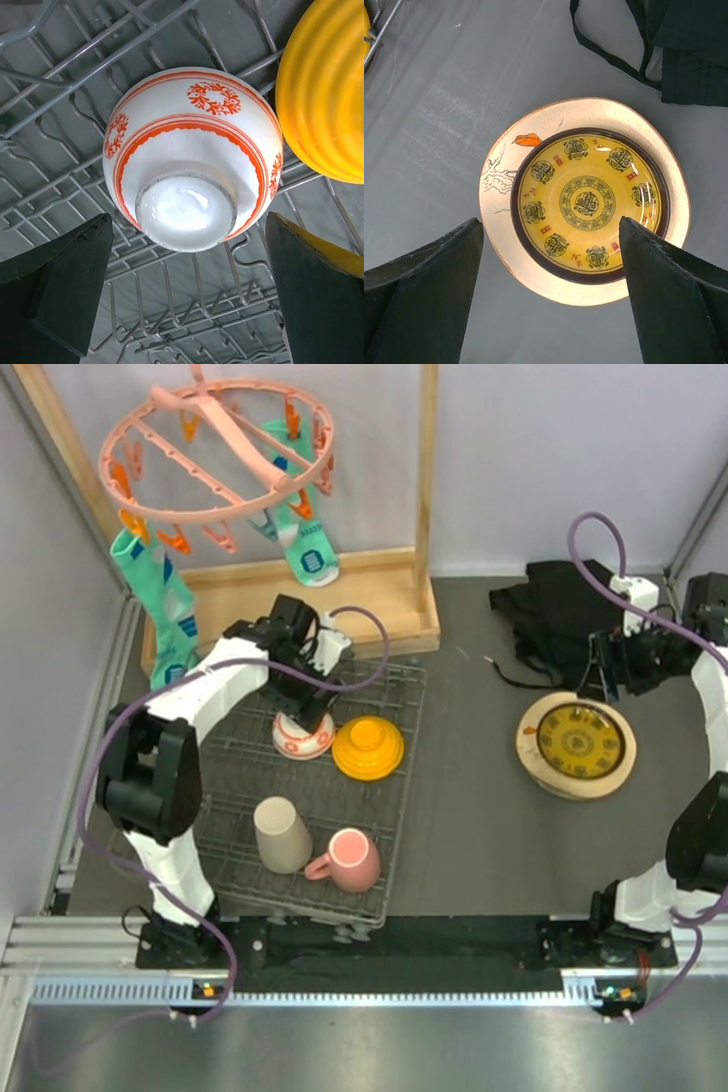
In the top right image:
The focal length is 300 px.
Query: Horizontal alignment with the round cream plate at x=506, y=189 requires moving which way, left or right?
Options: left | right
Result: left
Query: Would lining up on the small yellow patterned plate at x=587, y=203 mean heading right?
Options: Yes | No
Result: Yes
